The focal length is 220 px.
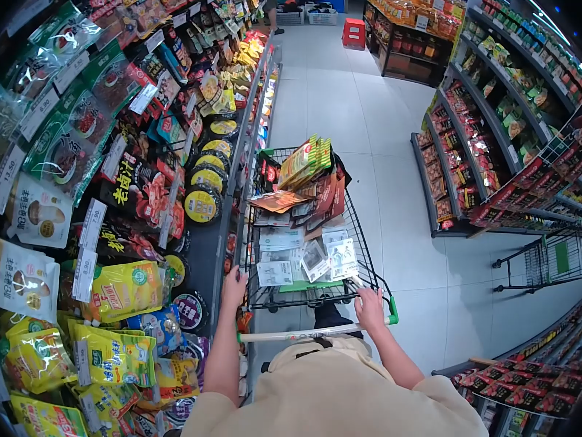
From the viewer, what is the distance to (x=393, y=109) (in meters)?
2.201

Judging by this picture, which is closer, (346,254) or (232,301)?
(232,301)

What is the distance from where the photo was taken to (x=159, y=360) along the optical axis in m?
0.530

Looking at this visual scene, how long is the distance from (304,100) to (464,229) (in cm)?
212.4

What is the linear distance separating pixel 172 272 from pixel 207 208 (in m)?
0.359

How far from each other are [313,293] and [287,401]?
1.245 meters

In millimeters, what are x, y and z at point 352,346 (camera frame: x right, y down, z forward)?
(170, 349, 522)

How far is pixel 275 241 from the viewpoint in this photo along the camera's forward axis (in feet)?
3.383

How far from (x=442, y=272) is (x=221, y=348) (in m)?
1.841

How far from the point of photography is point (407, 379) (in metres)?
0.373

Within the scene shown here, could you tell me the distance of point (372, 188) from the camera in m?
1.836

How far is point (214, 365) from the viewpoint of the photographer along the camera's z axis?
0.433 m

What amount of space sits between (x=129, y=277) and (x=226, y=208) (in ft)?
2.279

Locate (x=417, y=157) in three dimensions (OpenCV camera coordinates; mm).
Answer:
(1224, -598, 1855)

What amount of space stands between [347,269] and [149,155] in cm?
95.0

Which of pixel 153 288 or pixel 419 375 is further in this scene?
pixel 153 288

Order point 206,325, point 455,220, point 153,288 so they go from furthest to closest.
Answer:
point 455,220 > point 206,325 > point 153,288

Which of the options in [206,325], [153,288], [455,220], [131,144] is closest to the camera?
[153,288]

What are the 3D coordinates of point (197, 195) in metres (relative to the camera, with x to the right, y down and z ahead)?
(-0.444, -0.111, 0.998)

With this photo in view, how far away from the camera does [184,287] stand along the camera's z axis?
3.231 feet

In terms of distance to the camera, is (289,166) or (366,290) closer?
(366,290)

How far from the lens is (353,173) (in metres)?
1.940

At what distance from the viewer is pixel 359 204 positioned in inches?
72.35
